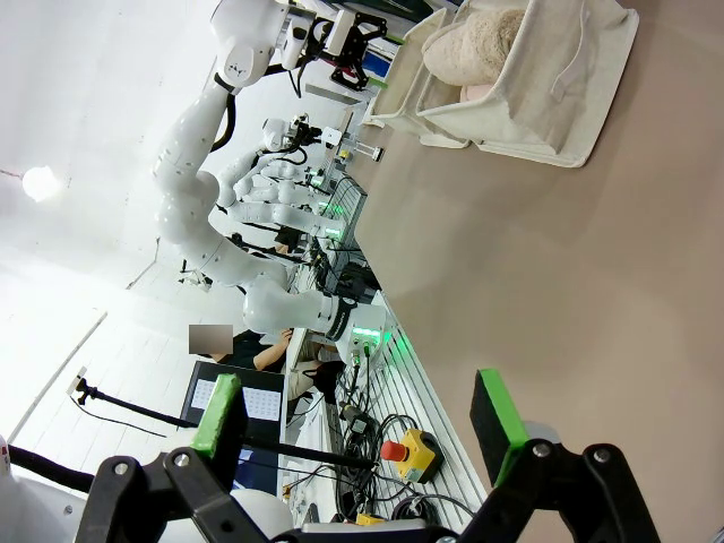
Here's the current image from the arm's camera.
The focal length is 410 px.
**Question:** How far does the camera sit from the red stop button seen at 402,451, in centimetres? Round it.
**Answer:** It's 70 centimetres away.

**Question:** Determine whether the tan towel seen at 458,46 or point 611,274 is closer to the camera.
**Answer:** It looks like point 611,274 is nearer.

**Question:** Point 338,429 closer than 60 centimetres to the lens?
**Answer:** No

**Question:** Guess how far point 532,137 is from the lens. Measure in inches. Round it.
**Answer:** About 15 inches from the camera.

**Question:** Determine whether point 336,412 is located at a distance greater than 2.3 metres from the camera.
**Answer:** No

